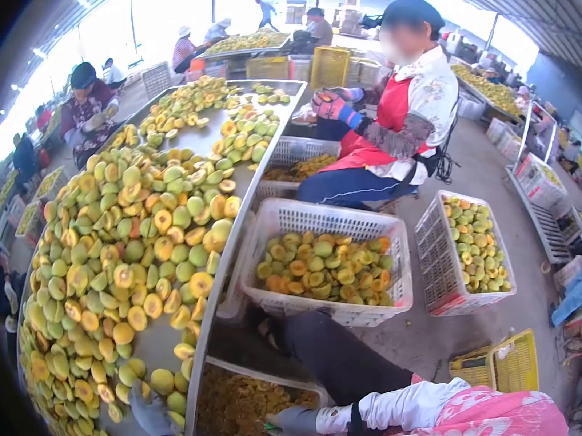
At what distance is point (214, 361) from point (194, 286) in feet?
0.720

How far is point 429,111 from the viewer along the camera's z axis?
507mm

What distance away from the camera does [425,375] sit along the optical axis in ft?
2.065

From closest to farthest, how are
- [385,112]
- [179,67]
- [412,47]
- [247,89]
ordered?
[412,47] → [385,112] → [247,89] → [179,67]

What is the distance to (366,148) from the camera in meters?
0.813

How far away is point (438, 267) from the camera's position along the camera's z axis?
2.541ft

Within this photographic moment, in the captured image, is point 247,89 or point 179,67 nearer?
point 247,89

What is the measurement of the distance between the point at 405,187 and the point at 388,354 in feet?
2.232

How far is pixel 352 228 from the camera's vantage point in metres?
0.842

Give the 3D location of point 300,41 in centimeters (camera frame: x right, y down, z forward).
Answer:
(2.7, -250.3, 244.1)

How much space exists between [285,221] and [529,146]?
122.93 inches

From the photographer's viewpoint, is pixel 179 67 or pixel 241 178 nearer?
pixel 241 178

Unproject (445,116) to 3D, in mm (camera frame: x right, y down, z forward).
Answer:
(451, -317, 506)

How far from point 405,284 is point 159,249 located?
28.73 inches

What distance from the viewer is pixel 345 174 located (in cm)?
81.7

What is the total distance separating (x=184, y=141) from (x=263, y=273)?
2.377ft

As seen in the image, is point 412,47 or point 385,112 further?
point 385,112

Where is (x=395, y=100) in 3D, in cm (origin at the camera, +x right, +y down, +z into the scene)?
(34.1, -41.3, 63.1)

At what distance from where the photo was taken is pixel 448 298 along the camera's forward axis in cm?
65.8

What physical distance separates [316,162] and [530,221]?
1727mm

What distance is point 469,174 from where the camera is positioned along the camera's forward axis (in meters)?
1.699

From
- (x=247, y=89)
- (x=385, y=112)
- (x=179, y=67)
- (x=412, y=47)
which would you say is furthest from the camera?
(x=179, y=67)

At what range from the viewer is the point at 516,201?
113.9 cm
